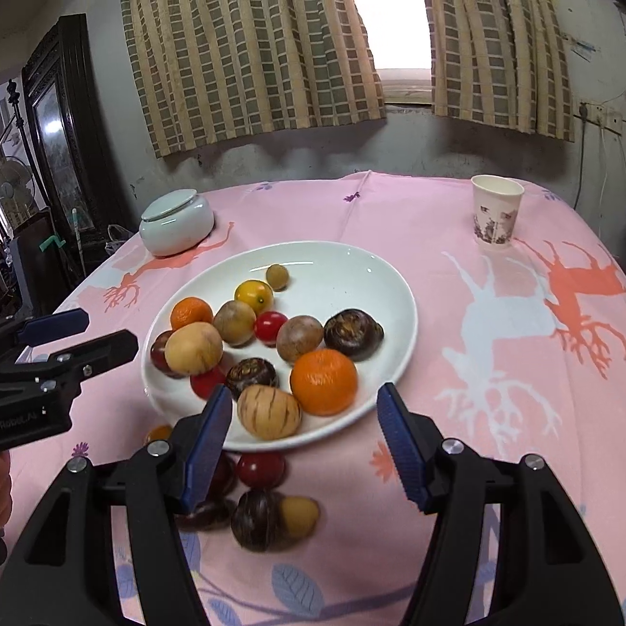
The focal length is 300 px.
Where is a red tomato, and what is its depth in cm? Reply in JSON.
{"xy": [268, 322], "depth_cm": 25.5}
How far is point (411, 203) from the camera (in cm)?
42.8
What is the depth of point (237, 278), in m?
0.35
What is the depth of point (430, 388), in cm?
21.3
